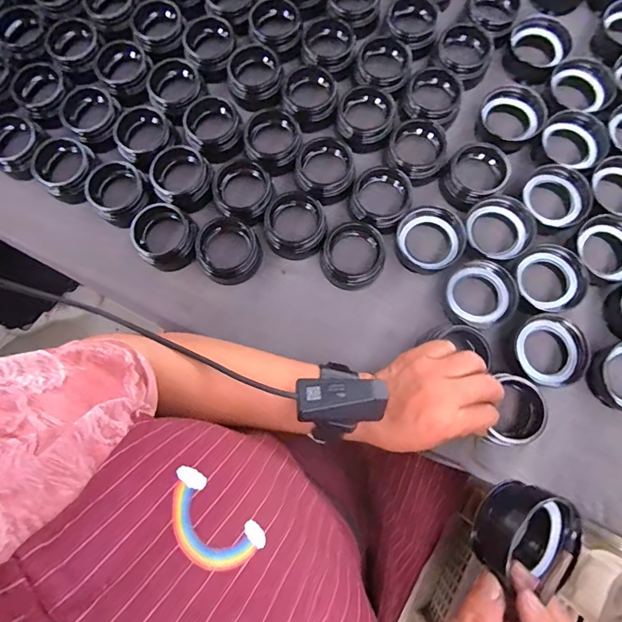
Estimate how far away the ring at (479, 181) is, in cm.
43.7
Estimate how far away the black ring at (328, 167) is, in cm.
44.4
